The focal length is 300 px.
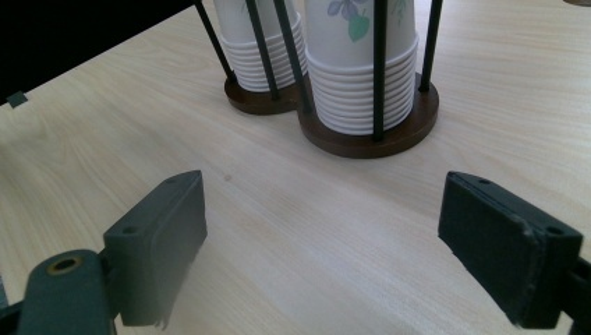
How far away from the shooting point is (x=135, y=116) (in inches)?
12.38

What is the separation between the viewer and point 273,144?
0.791ft

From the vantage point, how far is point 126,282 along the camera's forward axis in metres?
0.06

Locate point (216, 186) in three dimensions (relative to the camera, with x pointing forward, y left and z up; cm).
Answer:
(22.3, 5.7, -1.4)

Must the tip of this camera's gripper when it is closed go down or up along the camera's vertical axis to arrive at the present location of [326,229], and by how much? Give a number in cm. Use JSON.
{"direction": "down", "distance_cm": 3.1}

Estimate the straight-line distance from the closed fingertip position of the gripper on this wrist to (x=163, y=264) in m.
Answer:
0.06

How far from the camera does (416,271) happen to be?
15.4 centimetres

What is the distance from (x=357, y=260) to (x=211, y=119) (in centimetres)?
18.9

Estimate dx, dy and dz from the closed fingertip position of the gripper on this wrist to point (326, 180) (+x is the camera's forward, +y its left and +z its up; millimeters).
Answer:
(93, -13, -3)

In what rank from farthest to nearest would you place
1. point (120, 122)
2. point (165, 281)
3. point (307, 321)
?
point (120, 122) > point (307, 321) > point (165, 281)

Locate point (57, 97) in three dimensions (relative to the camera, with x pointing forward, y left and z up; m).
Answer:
(0.390, 0.308, 0.091)

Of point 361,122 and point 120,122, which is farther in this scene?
point 120,122

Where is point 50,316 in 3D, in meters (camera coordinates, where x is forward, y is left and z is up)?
(0.046, 0.038, -0.023)

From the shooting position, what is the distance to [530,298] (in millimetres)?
65

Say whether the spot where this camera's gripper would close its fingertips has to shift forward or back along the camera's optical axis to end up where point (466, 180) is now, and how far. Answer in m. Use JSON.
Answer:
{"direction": "back", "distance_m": 0.025}

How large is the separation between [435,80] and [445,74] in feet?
0.04

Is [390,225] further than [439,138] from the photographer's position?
No

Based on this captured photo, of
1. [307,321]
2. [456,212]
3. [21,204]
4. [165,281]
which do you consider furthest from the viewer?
[21,204]

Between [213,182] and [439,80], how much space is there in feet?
0.66

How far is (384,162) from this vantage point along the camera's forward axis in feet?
0.68

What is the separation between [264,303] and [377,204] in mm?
86

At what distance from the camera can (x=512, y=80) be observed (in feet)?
0.77

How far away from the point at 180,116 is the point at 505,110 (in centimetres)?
27.5

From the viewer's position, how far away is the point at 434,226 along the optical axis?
0.17 m

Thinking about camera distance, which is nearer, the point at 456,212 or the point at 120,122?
the point at 456,212

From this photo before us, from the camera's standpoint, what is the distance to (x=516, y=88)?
8.96 inches

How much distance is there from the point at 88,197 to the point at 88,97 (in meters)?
0.19
